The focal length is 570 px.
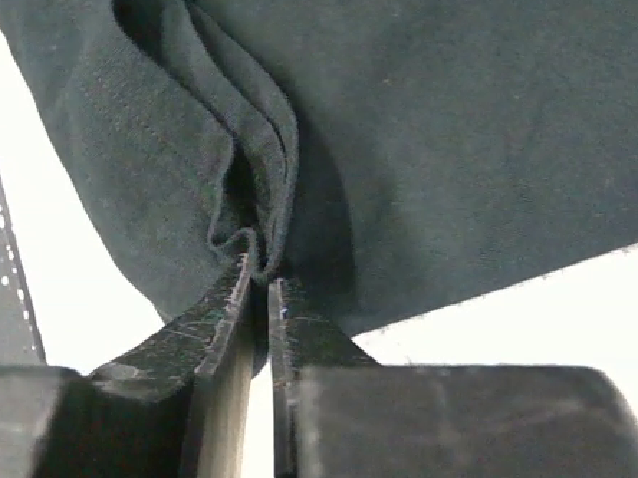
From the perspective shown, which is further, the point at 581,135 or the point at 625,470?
the point at 581,135

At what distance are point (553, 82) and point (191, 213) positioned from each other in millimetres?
104

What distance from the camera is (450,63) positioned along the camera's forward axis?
0.478 ft

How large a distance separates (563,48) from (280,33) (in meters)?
0.077

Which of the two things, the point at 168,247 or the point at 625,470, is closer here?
the point at 625,470

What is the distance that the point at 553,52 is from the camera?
0.439ft

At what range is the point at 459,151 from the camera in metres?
0.150

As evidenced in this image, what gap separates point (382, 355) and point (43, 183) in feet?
0.560

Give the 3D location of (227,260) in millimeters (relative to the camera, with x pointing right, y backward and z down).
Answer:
(-26, -160, 6)

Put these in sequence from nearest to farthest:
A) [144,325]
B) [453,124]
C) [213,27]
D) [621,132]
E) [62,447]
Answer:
[62,447] → [621,132] → [453,124] → [213,27] → [144,325]

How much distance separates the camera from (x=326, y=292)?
174 millimetres

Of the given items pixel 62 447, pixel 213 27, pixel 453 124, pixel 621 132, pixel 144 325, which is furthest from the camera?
pixel 144 325

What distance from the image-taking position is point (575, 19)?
0.427 feet

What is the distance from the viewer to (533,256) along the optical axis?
0.147 metres

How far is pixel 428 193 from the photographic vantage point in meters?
0.156

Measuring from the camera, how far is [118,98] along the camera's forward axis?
168 millimetres

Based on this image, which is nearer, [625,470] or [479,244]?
[625,470]

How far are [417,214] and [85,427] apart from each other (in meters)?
0.133

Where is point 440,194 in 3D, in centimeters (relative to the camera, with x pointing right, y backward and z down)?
(3.3, -15.4, -1.2)

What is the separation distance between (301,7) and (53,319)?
0.197 metres

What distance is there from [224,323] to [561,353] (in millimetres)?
104

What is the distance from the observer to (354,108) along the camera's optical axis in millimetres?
159

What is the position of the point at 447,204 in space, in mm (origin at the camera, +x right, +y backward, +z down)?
(34, -154, -9)
